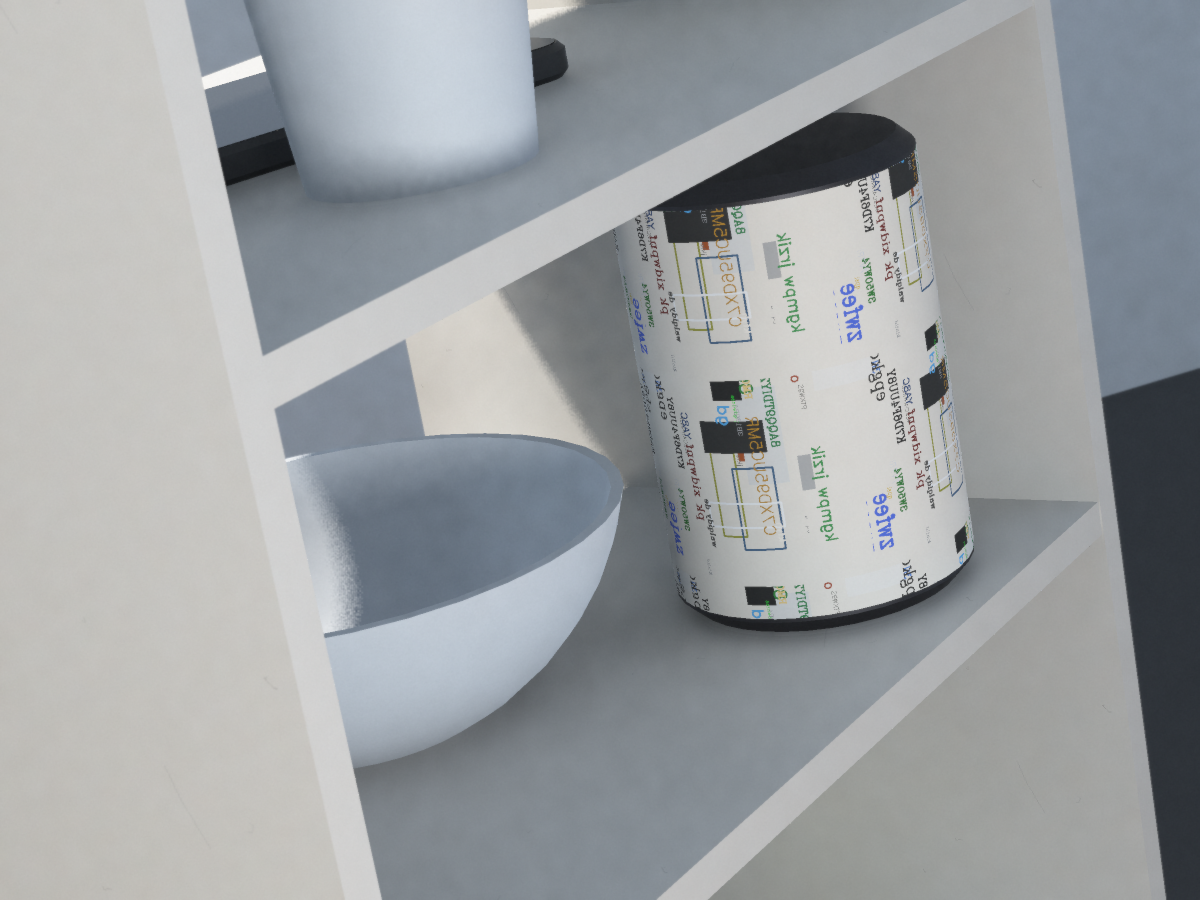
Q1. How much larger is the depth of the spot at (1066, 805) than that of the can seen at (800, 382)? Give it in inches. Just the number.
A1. 4.3

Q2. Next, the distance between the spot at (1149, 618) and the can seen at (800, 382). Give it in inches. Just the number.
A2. 119.7

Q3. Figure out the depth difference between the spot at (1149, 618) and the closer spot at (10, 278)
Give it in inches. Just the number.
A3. 123.9

